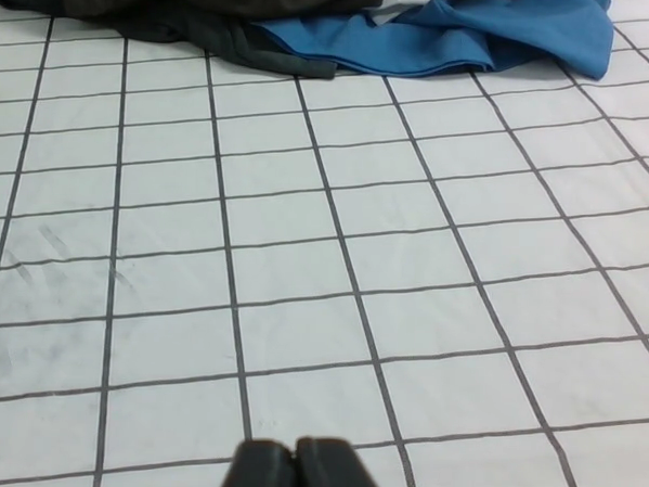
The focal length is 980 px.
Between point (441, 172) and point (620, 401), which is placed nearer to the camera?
point (620, 401)

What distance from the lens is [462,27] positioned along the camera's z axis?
546mm

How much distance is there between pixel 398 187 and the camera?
44.3 cm

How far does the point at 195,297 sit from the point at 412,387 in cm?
9.5

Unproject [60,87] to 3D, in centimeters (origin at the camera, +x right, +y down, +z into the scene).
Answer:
(-14.6, -8.6, 53.5)

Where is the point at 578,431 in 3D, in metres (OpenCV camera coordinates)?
(0.081, 0.060, 0.320)

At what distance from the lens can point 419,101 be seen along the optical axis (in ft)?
1.686

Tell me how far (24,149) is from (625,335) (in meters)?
0.291

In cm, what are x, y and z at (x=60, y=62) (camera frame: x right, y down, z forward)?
(-15.3, -10.5, 56.1)

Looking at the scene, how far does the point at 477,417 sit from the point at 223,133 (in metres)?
0.220

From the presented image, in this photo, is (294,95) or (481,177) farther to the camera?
(294,95)

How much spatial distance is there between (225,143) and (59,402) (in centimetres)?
18.7

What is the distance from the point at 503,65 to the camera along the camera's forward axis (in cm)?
54.7

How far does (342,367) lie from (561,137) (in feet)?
0.648

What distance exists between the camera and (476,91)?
52.3 centimetres

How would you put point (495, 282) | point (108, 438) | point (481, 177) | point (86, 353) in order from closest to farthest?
point (108, 438)
point (86, 353)
point (495, 282)
point (481, 177)

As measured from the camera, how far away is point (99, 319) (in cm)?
36.6

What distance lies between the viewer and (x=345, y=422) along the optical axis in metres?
0.322

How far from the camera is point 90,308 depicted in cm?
37.2

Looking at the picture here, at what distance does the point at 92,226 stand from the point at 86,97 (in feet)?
0.428

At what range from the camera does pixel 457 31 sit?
543 millimetres

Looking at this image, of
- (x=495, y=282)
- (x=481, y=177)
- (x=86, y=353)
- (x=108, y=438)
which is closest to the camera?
(x=108, y=438)

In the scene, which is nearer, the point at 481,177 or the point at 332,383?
the point at 332,383
